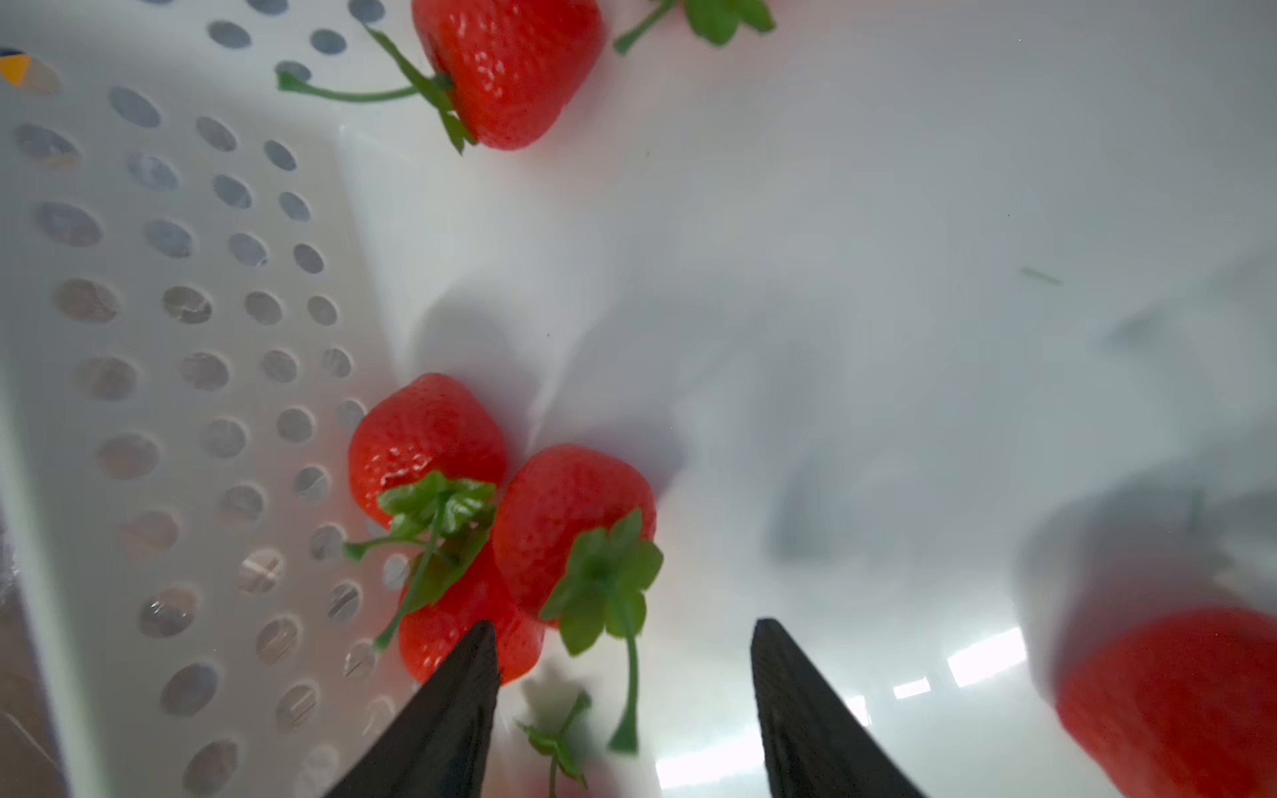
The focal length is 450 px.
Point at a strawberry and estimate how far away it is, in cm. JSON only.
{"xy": [578, 555], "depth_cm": 9.1}
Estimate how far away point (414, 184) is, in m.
0.140
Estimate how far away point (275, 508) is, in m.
0.106
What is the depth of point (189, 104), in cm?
11.1
